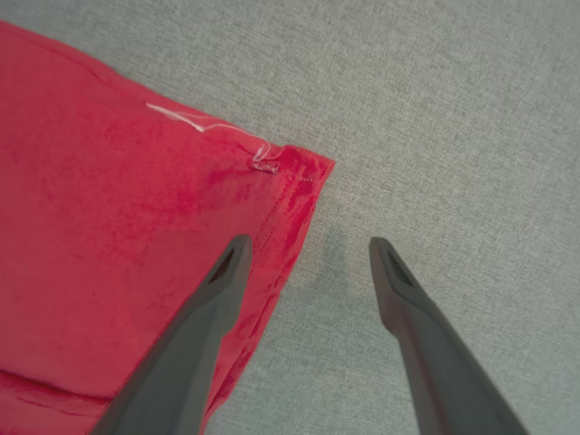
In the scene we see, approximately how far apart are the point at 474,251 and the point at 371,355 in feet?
0.272

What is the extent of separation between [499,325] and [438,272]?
2.15 inches

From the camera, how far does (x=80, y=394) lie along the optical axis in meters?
0.155

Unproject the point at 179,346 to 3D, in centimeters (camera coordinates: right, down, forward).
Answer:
(-2.3, 2.7, 6.3)

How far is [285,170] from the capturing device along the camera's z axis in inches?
5.67

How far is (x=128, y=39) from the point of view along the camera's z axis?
0.139 metres

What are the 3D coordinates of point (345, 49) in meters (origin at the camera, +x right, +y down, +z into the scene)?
(0.028, -0.086, 0.149)

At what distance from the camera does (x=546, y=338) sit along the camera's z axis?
17.7 cm

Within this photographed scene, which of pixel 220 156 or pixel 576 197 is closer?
pixel 220 156

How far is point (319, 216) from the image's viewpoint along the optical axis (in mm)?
154

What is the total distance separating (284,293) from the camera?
0.157 meters

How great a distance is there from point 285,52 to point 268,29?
0.014 metres

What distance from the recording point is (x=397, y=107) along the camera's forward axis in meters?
0.154

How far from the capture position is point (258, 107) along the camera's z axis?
14.7cm

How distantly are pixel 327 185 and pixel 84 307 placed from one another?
13.6 centimetres

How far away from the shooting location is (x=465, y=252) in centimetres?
16.5

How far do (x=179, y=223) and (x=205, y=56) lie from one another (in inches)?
3.20

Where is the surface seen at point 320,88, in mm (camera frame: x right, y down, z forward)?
(15, -65, 149)

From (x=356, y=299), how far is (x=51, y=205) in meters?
0.159

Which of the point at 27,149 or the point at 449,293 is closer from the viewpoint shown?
the point at 27,149

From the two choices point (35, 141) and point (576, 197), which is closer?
point (35, 141)
